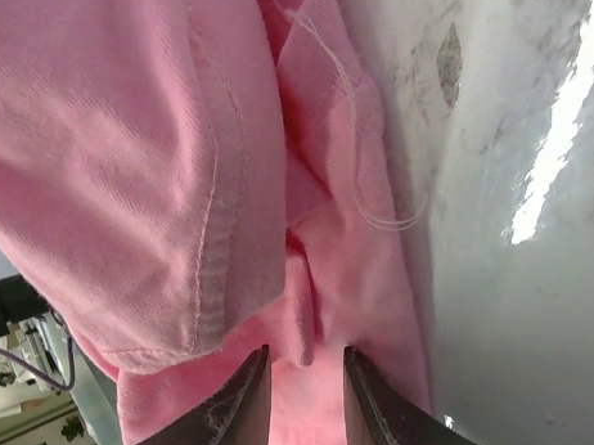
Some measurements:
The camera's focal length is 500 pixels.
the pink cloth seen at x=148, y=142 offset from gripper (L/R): 1.1 inches to the left
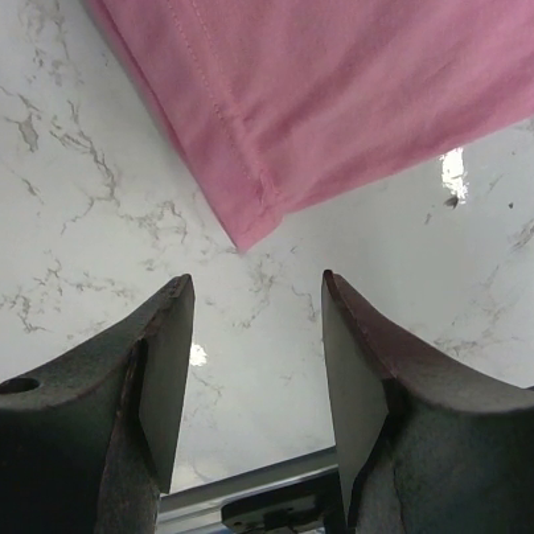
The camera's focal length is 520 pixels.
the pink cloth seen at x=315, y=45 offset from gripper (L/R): 0.7 inches to the right
